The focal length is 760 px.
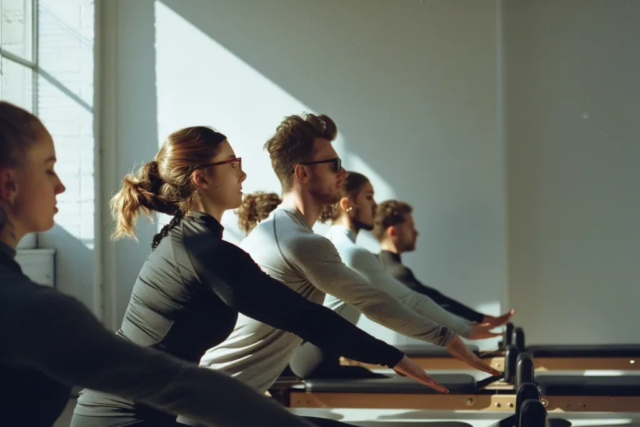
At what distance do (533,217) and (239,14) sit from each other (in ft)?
8.77

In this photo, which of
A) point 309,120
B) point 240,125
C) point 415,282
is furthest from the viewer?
point 240,125

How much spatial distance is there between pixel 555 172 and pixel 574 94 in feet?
1.98

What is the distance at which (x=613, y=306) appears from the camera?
567 centimetres

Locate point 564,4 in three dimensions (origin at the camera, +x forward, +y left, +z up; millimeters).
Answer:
(5750, -1849, 1577)

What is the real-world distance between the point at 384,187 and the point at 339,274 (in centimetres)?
345

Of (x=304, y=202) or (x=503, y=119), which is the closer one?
(x=304, y=202)

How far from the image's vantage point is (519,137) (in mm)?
5746

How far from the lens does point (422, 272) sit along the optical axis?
218 inches

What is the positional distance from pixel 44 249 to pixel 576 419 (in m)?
3.48

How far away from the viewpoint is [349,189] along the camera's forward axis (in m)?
4.05

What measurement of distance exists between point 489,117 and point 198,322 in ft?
14.1

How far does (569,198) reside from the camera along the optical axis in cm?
573

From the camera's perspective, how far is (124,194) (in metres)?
1.94

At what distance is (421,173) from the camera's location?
556 centimetres

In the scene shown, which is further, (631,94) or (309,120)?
(631,94)

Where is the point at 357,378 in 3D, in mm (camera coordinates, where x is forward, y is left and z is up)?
(3439, -168, -746)

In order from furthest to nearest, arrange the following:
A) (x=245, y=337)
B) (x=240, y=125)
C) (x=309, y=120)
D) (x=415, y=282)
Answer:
(x=240, y=125) > (x=415, y=282) > (x=309, y=120) > (x=245, y=337)

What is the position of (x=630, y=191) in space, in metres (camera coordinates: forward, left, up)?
(5.69, -2.32, 0.16)

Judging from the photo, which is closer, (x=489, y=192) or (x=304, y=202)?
(x=304, y=202)

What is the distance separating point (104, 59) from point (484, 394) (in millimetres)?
3779

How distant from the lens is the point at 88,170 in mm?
5273

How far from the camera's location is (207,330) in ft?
5.25
